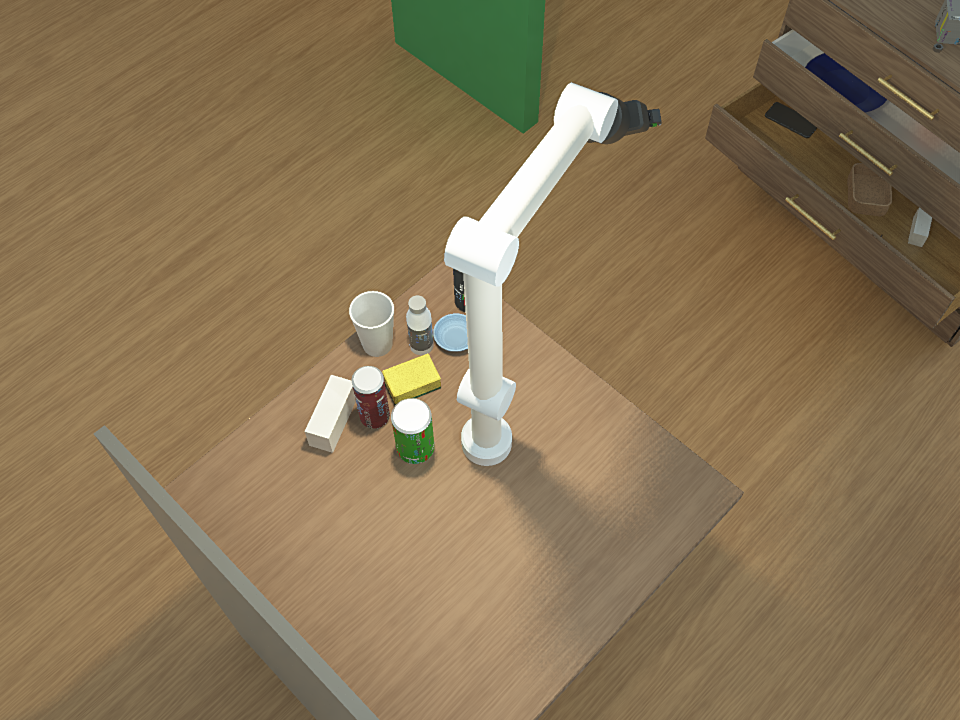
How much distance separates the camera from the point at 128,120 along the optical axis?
3296mm

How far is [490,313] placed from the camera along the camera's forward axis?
1373mm

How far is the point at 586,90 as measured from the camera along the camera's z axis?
4.858 ft

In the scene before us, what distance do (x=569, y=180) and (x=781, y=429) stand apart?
39.48 inches

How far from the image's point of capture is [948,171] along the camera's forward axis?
2.593m

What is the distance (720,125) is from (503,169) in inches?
28.01

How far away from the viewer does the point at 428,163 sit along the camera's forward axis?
319.4 centimetres

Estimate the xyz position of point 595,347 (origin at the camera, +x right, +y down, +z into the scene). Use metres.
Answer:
(0.320, -0.035, 2.847)

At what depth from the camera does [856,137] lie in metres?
2.579

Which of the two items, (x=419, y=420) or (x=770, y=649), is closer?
(x=419, y=420)

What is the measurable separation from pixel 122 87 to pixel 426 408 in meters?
2.233

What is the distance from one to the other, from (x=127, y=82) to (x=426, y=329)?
2.088m

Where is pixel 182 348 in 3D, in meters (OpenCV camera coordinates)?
(-0.826, -0.032, 2.855)

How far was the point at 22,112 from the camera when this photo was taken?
3.317 meters

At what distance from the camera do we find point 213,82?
338.0 cm

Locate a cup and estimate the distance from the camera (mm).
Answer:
[373,315], 1856 mm

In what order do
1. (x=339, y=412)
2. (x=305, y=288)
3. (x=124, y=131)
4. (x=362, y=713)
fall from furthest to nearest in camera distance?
(x=124, y=131) > (x=305, y=288) > (x=339, y=412) > (x=362, y=713)

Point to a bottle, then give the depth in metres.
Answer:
(419, 326), 1.790 metres

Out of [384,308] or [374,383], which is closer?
[374,383]
